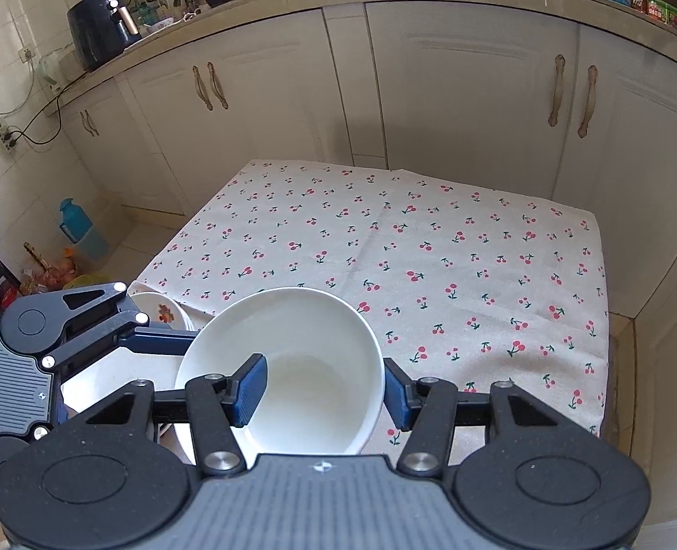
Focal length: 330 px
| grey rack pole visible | N |
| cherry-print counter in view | Y |
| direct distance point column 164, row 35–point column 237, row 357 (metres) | 0.859 |
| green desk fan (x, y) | Not visible |
